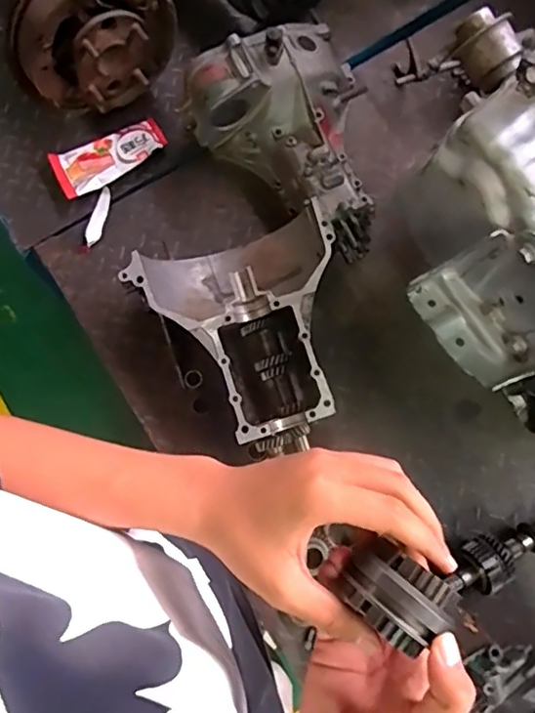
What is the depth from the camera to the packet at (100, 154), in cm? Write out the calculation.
Edge pixels: (56, 178), (166, 139)
True size across the view: about 19.6 cm
Size in the image = sqrt((166 - 56)^2 + (178 - 139)^2) = 117 px
Focal length: about 570 px
Depth = focal length * true size / size in the image = 570 * 19.6 / 117 = 95.5 cm
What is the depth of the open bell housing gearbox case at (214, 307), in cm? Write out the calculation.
Edge pixels: (306, 206), (306, 431)
True size across the view: about 32.3 cm
Size in the image = 431 - 206 = 225 px
Depth = focal length * true size / size in the image = 570 * 32.3 / 225 = 81.8 cm
